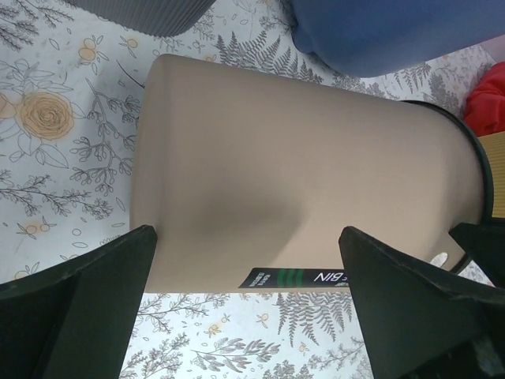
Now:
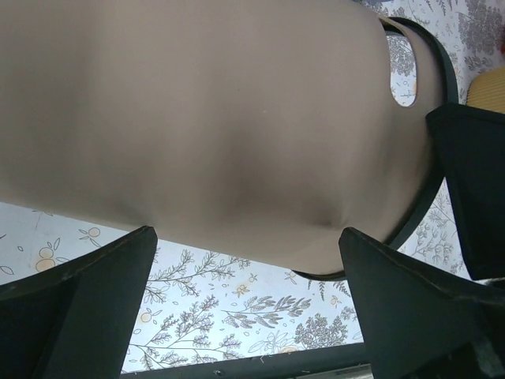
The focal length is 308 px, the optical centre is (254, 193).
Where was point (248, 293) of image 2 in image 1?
[219, 333]
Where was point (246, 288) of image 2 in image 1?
[218, 328]
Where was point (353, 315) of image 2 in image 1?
[320, 364]
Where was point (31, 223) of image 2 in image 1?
[13, 245]
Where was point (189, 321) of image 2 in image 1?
[157, 360]
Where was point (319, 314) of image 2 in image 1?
[287, 361]
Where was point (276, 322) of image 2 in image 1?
[244, 366]
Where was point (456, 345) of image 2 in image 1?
on the gripper
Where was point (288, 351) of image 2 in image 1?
out of view
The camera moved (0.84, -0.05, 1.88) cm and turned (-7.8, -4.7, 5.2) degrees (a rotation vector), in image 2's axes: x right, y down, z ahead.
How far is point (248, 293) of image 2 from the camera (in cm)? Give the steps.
Same point in image 1: (219, 333)
Lens distortion: small
Without the rotation = (219, 333) rotated by (7.8, 4.7, -5.2) degrees = (256, 286)
Disparity in x = 256 - 248 = 8 px, too small to triangulate
Depth ≈ 32.2 cm
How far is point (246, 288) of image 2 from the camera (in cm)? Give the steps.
Same point in image 1: (218, 328)
Lens distortion: small
Without the rotation = (218, 328) rotated by (7.8, 4.7, -5.2) degrees = (254, 282)
Disparity in x = 254 - 246 = 8 px, too small to triangulate
Depth ≈ 32.1 cm
